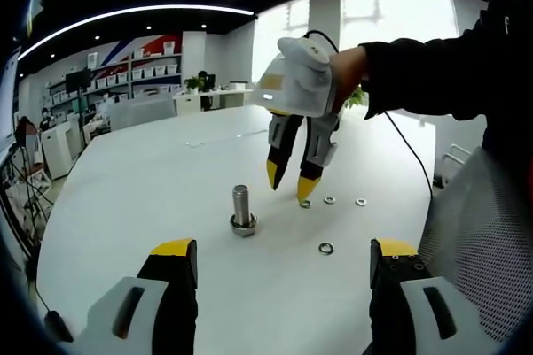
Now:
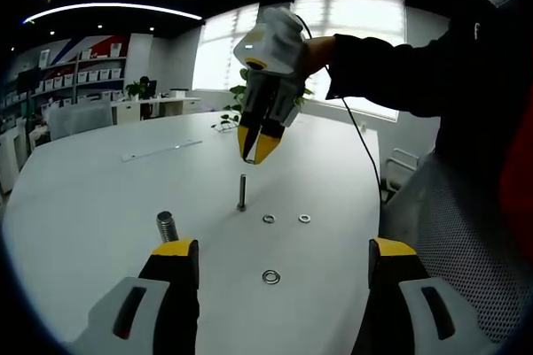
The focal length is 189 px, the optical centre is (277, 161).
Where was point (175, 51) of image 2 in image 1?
[231, 46]
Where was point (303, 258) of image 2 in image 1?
[356, 236]
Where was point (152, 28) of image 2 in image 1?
[204, 26]
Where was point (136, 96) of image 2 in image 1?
[195, 89]
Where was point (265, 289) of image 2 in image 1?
[319, 259]
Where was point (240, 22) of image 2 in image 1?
[293, 16]
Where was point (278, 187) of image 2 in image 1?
[339, 173]
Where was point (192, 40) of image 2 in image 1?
[246, 34]
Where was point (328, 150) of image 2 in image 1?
[387, 142]
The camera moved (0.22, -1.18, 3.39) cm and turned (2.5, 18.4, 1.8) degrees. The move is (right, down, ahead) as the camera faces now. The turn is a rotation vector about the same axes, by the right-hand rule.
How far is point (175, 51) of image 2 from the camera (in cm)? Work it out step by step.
Match in image 1: (231, 46)
Lens distortion: too large to triangulate
Depth ≈ 423.3 cm
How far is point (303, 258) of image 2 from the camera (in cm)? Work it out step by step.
Match in image 1: (356, 236)
Lens distortion: too large to triangulate
Depth ≈ 21.3 cm
